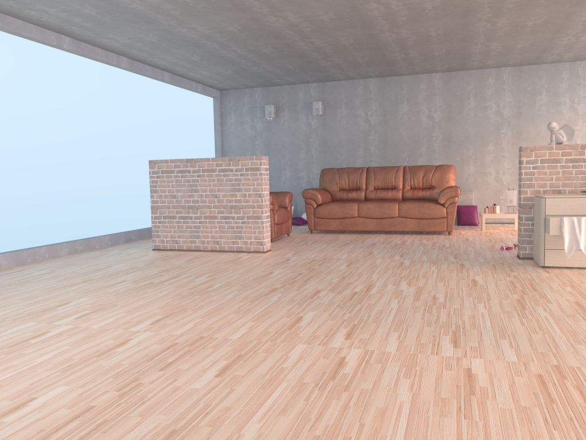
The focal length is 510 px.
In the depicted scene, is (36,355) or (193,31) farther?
(193,31)

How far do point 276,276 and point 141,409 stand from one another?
2.45 m

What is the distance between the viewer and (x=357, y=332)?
2.64m

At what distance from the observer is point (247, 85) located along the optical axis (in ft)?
29.4

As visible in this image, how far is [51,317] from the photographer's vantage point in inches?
122

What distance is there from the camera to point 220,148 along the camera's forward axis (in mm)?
9536

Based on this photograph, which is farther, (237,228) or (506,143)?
(506,143)

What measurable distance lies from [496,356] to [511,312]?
79 centimetres

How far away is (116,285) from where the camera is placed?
3988 millimetres

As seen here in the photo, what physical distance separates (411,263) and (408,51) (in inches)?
136

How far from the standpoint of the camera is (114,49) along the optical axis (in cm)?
637

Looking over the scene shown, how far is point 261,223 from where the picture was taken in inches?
218

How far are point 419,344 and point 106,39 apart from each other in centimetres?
522

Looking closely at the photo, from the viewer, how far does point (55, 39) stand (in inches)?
220

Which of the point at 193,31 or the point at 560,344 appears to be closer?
the point at 560,344

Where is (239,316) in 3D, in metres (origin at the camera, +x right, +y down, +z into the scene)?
(-0.32, 0.57, 3.00)

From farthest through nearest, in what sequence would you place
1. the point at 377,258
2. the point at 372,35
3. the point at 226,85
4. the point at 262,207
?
the point at 226,85 > the point at 372,35 > the point at 262,207 > the point at 377,258

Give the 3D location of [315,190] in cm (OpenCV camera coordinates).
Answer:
(33, -43, 734)

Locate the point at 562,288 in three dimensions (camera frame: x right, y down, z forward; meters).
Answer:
(1.88, 0.48, 3.54)

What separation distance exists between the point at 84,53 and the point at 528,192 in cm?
515

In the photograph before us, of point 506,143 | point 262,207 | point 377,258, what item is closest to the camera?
point 377,258

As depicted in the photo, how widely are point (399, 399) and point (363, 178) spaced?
20.1 feet

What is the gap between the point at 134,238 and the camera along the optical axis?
275 inches
